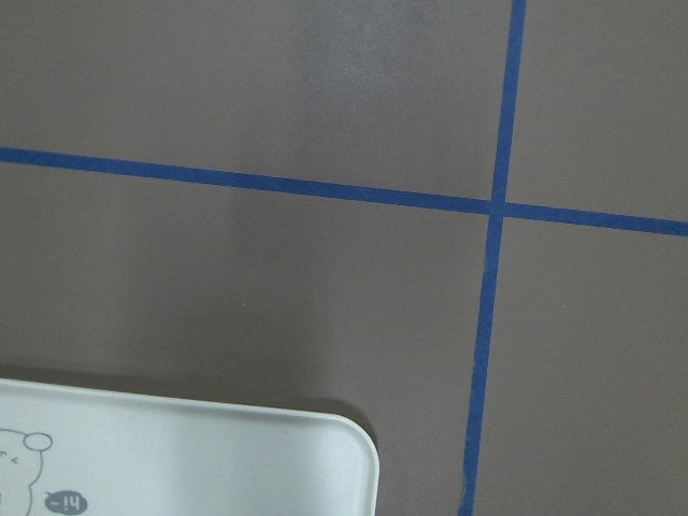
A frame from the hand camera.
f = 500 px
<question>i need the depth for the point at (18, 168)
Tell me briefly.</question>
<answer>Maybe 34.0 centimeters.</answer>
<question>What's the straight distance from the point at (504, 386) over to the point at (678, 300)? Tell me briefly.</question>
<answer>About 13.5 centimeters apart.</answer>
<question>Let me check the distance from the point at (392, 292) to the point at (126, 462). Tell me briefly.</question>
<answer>About 21.3 centimeters apart.</answer>
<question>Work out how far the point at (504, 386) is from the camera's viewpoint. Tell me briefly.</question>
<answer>Its depth is about 34.0 centimeters.</answer>
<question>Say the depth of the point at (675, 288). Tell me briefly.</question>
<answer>Looks like 34.3 centimeters.</answer>
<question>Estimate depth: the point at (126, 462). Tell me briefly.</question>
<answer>That's 33.3 centimeters.</answer>
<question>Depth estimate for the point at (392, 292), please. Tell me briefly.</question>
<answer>It's 34.1 centimeters away.</answer>
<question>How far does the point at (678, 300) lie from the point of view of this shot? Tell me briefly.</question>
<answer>I'd estimate 34.3 centimeters.</answer>
